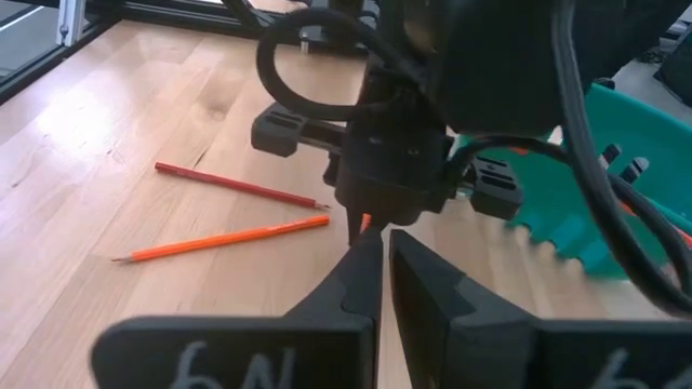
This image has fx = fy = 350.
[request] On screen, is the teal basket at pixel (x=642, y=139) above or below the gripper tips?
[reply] above
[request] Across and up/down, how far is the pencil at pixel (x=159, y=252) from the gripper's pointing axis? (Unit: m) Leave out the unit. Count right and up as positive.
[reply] (-0.159, -0.085)
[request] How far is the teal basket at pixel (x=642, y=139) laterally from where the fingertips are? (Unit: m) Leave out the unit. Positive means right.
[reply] 0.278
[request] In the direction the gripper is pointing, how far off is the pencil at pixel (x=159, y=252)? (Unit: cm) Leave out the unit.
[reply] 14.8
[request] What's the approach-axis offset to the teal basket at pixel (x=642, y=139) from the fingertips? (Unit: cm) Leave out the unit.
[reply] 24.2
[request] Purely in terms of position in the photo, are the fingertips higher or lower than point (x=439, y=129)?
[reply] lower
